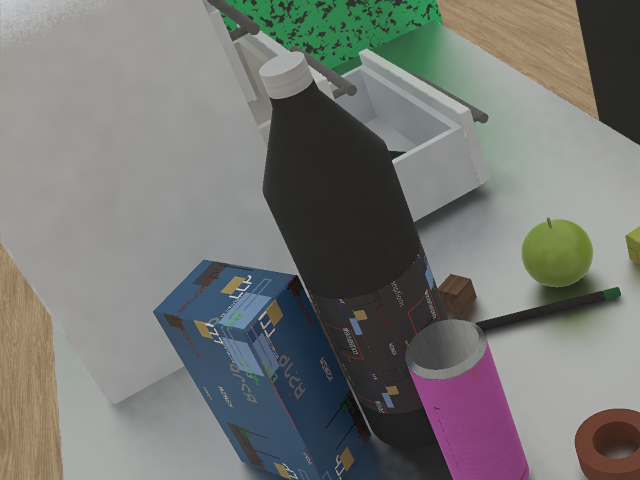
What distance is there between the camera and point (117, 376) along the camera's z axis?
84.4 centimetres

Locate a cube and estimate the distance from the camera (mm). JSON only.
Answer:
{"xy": [457, 293], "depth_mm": 776}

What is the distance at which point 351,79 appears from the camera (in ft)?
3.559

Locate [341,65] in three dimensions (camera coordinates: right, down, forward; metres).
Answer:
(0.032, -0.258, 1.317)

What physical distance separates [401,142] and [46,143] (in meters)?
0.453

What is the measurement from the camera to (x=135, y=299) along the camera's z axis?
0.817m

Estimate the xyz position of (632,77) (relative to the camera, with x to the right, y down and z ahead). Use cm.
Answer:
(47.3, -24.6, 135.2)

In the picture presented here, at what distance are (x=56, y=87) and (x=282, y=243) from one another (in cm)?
25.5

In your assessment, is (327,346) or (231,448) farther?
(231,448)

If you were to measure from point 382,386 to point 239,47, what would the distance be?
0.510 m

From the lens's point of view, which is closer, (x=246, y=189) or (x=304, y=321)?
(x=304, y=321)

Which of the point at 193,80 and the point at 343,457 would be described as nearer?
the point at 343,457

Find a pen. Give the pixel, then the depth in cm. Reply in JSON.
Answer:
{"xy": [549, 308], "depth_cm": 74.5}

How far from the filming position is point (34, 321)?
2673 millimetres

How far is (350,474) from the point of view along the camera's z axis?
2.247 feet

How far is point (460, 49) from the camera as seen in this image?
4.005 feet

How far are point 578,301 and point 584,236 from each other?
55 millimetres

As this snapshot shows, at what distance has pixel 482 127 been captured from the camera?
3.390 ft

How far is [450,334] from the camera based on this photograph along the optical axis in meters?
0.570
